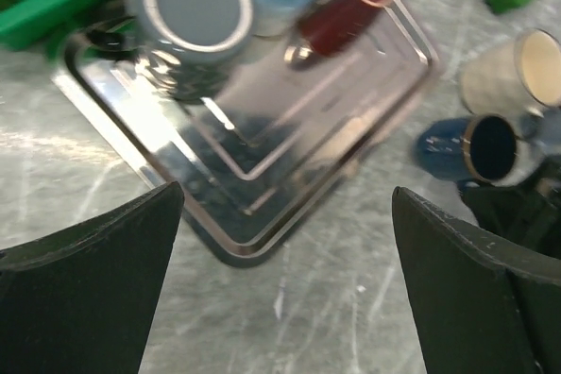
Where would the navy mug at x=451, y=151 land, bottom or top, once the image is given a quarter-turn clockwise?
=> Bottom
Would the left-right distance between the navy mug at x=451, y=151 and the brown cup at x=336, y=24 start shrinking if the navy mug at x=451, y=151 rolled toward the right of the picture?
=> No
